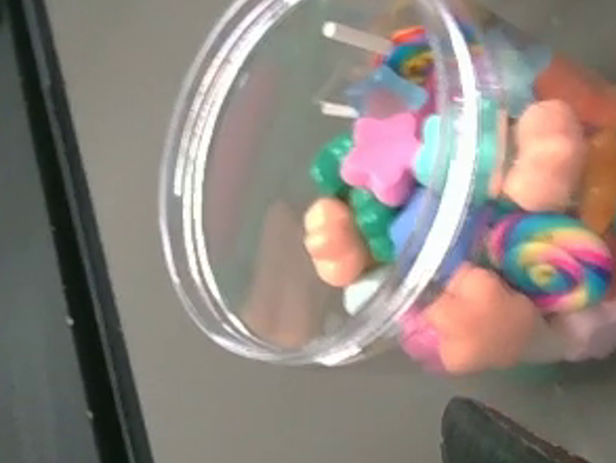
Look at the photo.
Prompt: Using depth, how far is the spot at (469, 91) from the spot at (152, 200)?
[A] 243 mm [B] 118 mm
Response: [A]

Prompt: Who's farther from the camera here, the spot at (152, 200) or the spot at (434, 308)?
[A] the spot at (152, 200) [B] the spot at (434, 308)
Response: [A]

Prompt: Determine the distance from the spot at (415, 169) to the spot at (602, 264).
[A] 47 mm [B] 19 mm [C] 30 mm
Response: [A]

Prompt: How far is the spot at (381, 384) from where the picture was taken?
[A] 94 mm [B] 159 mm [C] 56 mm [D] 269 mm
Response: [D]

